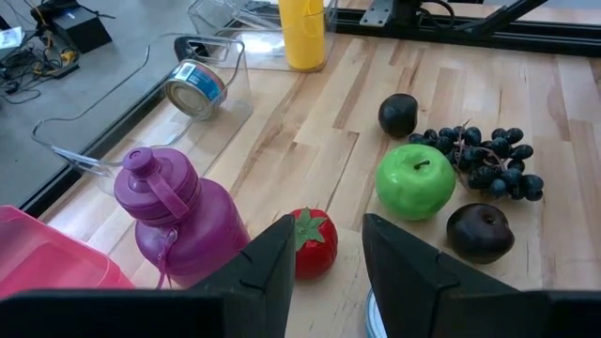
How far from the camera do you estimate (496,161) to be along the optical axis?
13.73 inches

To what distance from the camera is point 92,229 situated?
0.380m

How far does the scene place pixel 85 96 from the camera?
2188 mm

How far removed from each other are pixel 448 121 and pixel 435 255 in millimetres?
416

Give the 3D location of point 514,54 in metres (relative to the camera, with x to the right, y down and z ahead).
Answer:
(0.368, -0.204, 0.524)

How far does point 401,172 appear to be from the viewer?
30.6cm

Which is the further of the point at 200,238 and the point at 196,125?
the point at 196,125

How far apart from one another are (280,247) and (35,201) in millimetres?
475

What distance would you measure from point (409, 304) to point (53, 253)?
442mm

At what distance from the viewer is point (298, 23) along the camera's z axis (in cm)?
49.1

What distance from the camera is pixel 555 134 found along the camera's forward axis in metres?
0.402

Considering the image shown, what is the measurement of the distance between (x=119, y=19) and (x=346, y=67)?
3.414 metres

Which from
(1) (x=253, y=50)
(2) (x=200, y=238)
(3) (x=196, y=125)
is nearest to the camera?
(2) (x=200, y=238)

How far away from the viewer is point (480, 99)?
1.513 ft

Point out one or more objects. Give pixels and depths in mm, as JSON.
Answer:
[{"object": "green apple", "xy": [416, 180], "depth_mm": 295}, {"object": "red strawberry", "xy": [313, 241], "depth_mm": 273}]

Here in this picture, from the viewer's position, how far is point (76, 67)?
8.139ft

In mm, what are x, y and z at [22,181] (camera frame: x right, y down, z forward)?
(-1583, 56, 1694)
